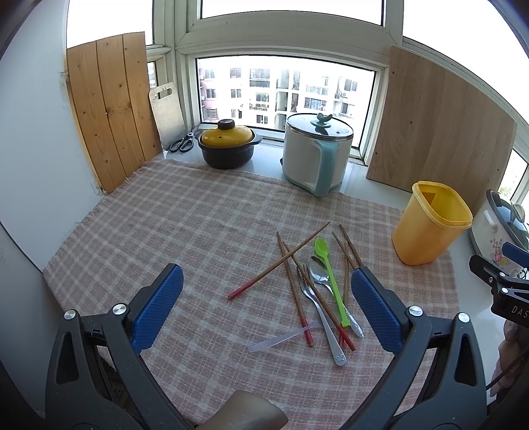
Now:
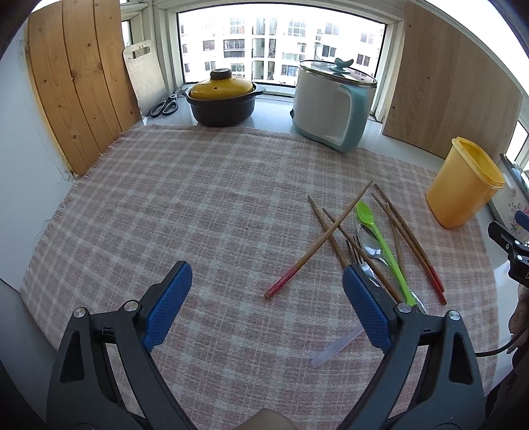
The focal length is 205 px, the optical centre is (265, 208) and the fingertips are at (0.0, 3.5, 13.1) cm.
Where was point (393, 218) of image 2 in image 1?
[347, 254]
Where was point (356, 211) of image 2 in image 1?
[314, 246]
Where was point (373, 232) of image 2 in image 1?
[323, 263]
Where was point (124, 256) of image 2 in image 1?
[138, 258]
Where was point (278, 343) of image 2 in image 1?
[231, 331]
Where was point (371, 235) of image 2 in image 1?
[322, 265]
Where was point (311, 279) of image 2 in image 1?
[264, 291]
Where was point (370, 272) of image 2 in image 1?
[312, 294]
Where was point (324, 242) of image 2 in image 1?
[278, 266]
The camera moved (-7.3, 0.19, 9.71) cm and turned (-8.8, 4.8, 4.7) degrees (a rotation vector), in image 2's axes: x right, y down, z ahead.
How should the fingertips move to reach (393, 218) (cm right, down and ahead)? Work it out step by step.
Match in image 1: (347, 254)
Lens distortion: too large to triangulate
Estimated depth ≈ 27.6 cm
Right of the camera ≈ 20.2 cm
Down from the camera ≈ 1.6 cm
Offset = (right, down, depth) - fingertips = (20.2, 1.6, 27.6) - (0.0, 3.5, 13.1) = (20.2, -1.9, 14.5) cm
Would the fingertips close on that exact spot? no
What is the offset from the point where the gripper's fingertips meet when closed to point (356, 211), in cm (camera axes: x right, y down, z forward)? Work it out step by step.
Match in image 1: (314, 246)
Lens distortion: too large to triangulate
Estimated depth ≈ 28.9 cm
Right of the camera ≈ 13.9 cm
Down from the camera ≈ 0.4 cm
Offset = (right, down, depth) - fingertips = (13.9, 0.4, 28.9) - (0.0, 3.5, 13.1) = (13.9, -3.1, 15.8) cm
Would the fingertips close on that exact spot? no
